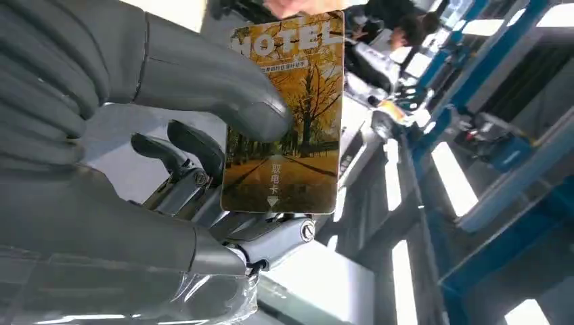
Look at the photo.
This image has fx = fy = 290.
What's the spatial distance between pixel <372, 51> and pixel <376, 57>, in meters?

about 0.05 meters

For this image, determine the depth of pixel <358, 43>. In meters, please.

about 2.05 meters

Give me the depth of pixel <372, 51>. In meters, please.

about 2.03 meters

